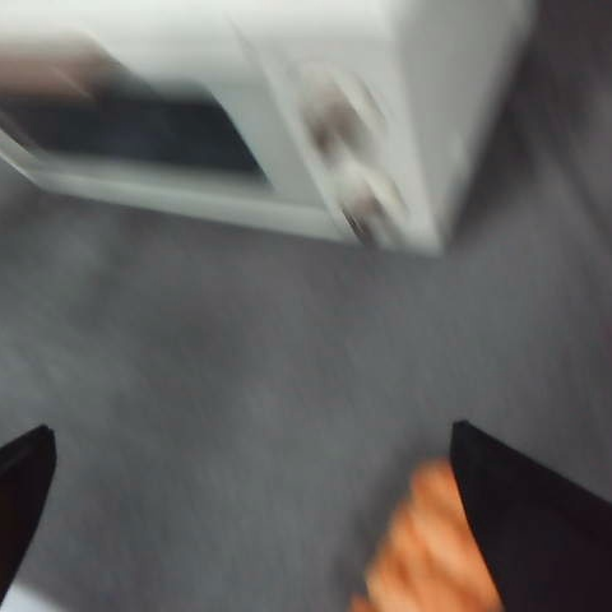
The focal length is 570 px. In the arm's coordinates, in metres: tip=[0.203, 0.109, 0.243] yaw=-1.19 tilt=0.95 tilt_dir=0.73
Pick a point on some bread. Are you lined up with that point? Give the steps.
Bread: pixel (426, 551)
Where the gripper would land if lowered straight down: (416, 539)
Error right in the image ≈ 0.004 m
Error up in the image ≈ -0.005 m
Image right, in the arm's axes = (cos(yaw), sin(yaw)) = (cos(-1.19), sin(-1.19)) = (0.372, -0.928)
Image up, in the arm's axes = (-sin(yaw), cos(yaw)) = (0.928, 0.372)
Move = error right × image right + error up × image up = 0.004 × (0.372, -0.928) + (-0.005) × (0.928, 0.372) = (-0.003, -0.006) m
New position = tip + move = (0.203, 0.109) + (-0.003, -0.006) = (0.200, 0.103) m
Distance to move = √((-0.003)² + (-0.006)²) = 0.007 m
Lined up (within 0.02 m)? 0.007 < 0.02, so yes
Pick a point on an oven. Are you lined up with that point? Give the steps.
Oven: pixel (217, 115)
Where the gripper would land if lowered straight down: (416, 539)
Error right in the image ≈ -0.058 m
Error up in the image ≈ 0.195 m
Image right, in the arm's axes = (cos(yaw), sin(yaw)) = (cos(-1.19), sin(-1.19)) = (0.372, -0.928)
Image up, in the arm's axes = (-sin(yaw), cos(yaw)) = (0.928, 0.372)
Move = error right × image right + error up × image up = -0.058 × (0.372, -0.928) + 0.195 × (0.928, 0.372) = (0.159, 0.126) m
New position = tip + move = (0.203, 0.109) + (0.159, 0.126) = (0.362, 0.235) m
Distance to move = √(0.159² + 0.126²) = 0.203 m
Lined up (within 0.02 m)? 0.203 ≥ 0.02, so no
